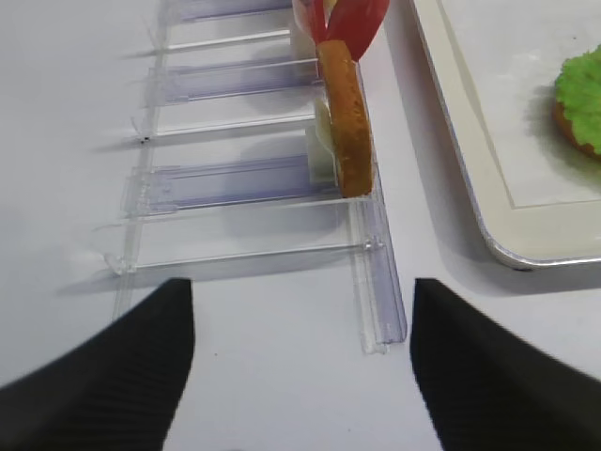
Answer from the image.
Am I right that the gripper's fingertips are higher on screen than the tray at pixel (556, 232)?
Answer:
No.
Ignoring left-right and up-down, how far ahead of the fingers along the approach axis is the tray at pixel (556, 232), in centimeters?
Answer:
About 16.4 cm along the axis.
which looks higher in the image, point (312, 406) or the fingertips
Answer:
The fingertips are higher in the image.
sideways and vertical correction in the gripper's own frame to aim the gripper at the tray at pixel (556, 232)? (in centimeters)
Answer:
You'd move 16.3 cm right and 5.5 cm down.
